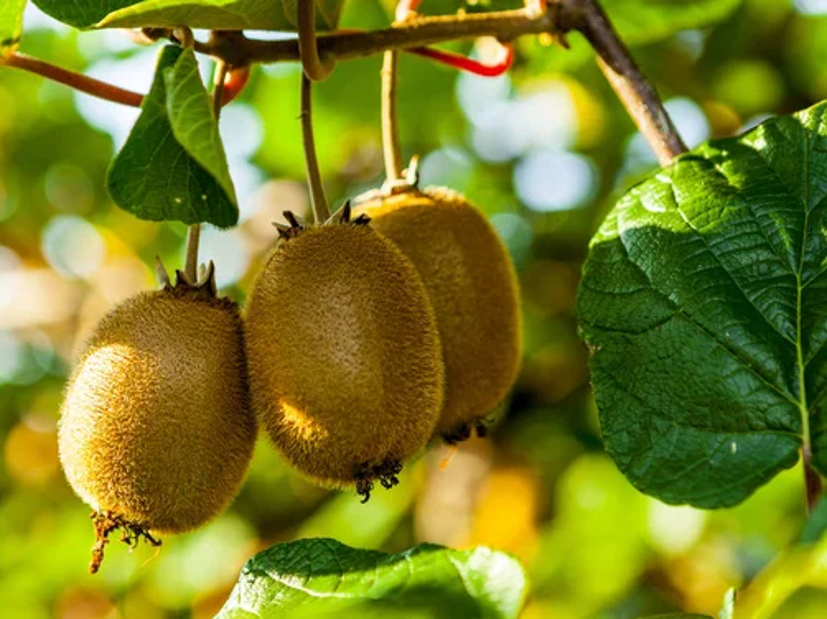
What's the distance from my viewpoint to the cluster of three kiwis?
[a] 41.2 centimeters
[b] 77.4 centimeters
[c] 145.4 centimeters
a
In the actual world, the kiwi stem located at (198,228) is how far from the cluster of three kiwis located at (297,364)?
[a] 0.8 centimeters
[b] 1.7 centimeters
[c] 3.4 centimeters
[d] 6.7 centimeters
d
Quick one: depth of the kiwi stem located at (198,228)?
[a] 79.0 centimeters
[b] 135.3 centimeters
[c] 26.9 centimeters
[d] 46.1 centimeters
d
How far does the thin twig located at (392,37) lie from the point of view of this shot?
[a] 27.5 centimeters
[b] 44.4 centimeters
b
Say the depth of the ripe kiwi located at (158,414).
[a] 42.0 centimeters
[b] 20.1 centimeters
a
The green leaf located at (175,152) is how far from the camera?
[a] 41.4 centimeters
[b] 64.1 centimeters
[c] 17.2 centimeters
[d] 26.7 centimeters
a
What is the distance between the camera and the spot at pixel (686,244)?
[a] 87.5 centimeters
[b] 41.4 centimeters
b
